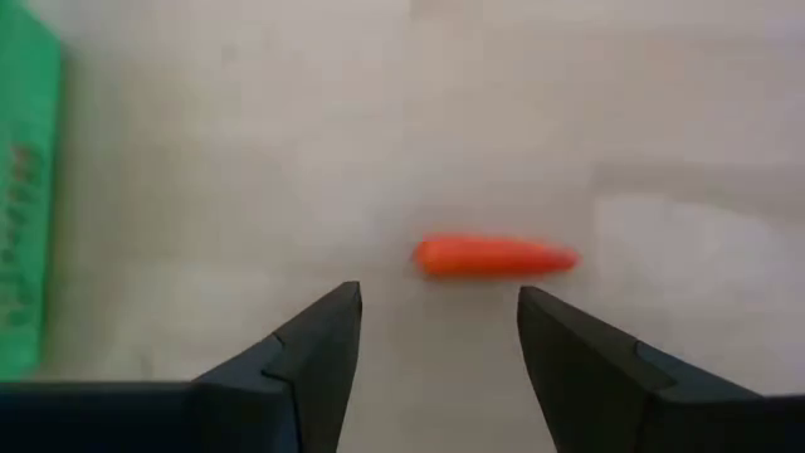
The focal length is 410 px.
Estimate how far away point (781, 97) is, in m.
0.14
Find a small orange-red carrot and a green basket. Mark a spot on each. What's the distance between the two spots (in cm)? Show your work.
Small orange-red carrot: pixel (450, 256), depth ≈ 13.9 cm
Green basket: pixel (29, 44), depth ≈ 13.6 cm
Difference in the image plane ≈ 15.8 cm
Depth difference = 13.9 - 13.6 = 0.3 cm
Straight-line distance = √(difference in the image plane² + depth difference²) = √(15.8² + 0.3²) = 15.8 cm
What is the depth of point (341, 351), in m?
0.08
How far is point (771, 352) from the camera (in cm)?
13.7
